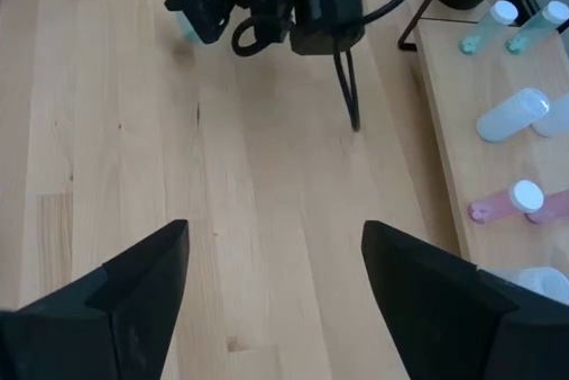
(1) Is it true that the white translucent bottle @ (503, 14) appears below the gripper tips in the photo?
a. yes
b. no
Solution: b. no
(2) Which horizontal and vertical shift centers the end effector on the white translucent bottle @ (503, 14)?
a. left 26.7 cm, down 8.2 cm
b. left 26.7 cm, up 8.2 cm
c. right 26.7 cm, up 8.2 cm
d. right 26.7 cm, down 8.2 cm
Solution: c. right 26.7 cm, up 8.2 cm
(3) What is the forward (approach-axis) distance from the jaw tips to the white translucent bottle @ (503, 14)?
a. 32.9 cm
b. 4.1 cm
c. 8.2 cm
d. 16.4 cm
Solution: a. 32.9 cm
